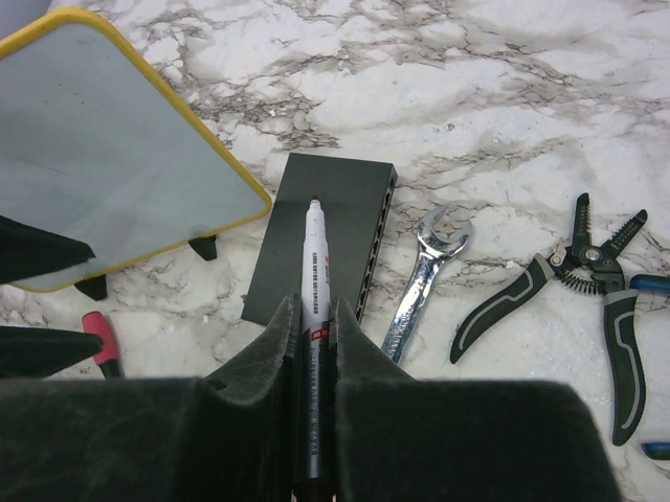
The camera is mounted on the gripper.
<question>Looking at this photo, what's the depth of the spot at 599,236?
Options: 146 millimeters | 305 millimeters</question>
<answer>305 millimeters</answer>
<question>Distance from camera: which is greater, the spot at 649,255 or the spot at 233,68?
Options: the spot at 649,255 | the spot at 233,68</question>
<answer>the spot at 233,68</answer>
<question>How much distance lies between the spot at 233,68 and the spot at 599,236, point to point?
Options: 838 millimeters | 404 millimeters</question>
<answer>404 millimeters</answer>
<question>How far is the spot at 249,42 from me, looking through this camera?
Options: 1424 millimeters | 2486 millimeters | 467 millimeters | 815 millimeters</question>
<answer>467 millimeters</answer>
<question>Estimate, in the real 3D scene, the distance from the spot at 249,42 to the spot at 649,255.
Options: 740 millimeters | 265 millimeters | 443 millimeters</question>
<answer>443 millimeters</answer>
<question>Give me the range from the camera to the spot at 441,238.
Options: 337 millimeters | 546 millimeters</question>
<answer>337 millimeters</answer>
